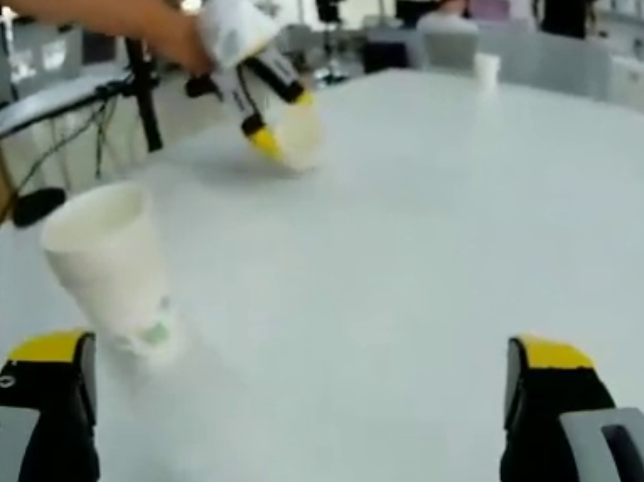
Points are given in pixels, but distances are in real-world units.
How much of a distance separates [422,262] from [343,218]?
0.10m

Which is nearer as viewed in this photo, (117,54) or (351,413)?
(351,413)

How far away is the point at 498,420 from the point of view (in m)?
0.17

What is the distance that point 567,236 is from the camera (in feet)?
0.95

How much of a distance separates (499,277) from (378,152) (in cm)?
28.2

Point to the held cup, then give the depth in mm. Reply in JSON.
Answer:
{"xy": [297, 135], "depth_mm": 413}

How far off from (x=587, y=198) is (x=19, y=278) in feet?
2.14

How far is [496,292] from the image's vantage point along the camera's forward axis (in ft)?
0.82

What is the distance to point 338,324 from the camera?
0.801 feet

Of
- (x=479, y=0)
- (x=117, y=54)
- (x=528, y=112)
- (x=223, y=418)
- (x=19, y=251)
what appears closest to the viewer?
(x=223, y=418)

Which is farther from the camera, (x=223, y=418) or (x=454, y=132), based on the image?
(x=454, y=132)

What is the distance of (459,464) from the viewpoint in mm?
150

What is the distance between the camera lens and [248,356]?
0.22 m

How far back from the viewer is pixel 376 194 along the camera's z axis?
0.39 m

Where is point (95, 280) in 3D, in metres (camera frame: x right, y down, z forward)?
(-0.116, 0.025, 0.157)

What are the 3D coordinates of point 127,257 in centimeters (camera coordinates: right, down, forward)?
(-9.8, 1.1, 16.2)

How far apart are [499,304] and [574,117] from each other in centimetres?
61.4

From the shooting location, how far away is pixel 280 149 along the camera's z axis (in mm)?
406
